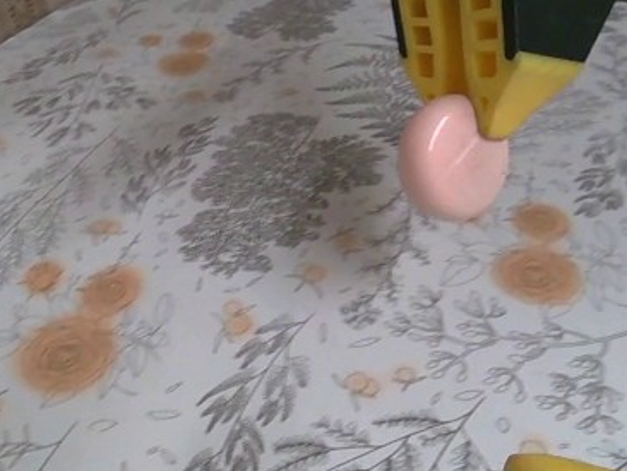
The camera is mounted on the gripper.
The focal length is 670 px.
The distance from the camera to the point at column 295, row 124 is 0.435 m.
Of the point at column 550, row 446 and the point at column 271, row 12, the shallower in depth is the point at column 550, row 446.
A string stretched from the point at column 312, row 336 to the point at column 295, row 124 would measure 0.181 m.
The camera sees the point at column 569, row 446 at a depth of 0.260 m.
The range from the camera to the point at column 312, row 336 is 0.298 m.
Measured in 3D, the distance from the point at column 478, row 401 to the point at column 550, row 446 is 0.030 m.
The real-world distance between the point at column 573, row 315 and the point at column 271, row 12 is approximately 0.376 m.
